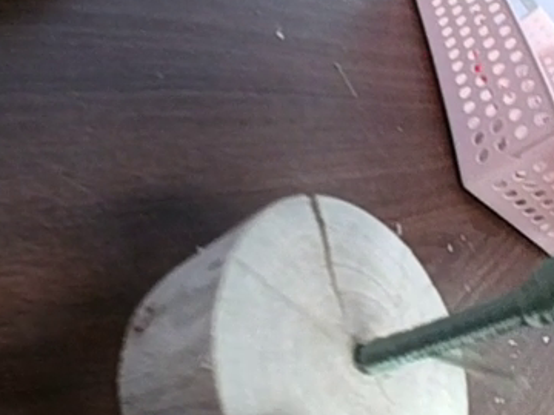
the surface at (510, 239) range from camera - 35.1 cm
depth at the stump near (288, 380) - 10.8 cm
the surface at (31, 263) range from camera - 13.0 cm
the surface at (434, 199) vs the surface at (202, 383) nearer - the surface at (202, 383)
range offset the surface at (470, 112) behind the surface at (283, 34) - 7.0 cm
the surface at (283, 306) camera depth - 11.6 cm
range the stump near (288, 380) to the surface at (510, 239) - 29.5 cm
